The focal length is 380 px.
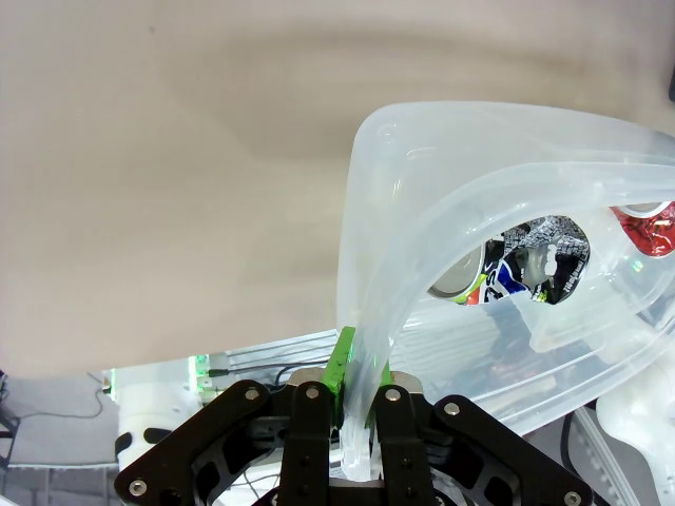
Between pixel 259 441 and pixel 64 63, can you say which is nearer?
pixel 259 441

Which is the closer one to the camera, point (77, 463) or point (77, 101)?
point (77, 101)

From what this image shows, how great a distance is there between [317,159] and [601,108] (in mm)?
323

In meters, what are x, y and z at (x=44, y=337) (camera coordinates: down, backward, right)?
(0.079, -0.311, -0.291)

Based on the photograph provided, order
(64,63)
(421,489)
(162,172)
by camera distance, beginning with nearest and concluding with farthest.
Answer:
1. (421,489)
2. (64,63)
3. (162,172)

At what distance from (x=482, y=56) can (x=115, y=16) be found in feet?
0.88

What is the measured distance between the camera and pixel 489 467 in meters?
0.08

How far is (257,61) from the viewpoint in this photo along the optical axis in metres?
0.23

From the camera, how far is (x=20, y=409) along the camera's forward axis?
4.782 feet

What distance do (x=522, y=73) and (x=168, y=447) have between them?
351 mm

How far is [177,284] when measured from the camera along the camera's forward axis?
33.0cm

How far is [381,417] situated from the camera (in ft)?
0.32

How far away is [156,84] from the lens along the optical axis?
220mm

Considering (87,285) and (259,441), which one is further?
(87,285)

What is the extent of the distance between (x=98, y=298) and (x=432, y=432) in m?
0.32

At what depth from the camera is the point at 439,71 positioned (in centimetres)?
26.0

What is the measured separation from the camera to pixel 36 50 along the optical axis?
168 millimetres

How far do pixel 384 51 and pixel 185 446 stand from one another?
26.4 centimetres

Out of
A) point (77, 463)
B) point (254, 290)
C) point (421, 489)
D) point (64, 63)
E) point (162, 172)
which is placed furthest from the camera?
point (77, 463)

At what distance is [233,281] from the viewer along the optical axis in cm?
34.9

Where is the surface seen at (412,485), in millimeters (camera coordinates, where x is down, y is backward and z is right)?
(50, -74, 19)

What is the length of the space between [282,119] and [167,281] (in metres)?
0.18

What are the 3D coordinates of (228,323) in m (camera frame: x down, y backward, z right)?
(0.064, -0.381, -0.104)
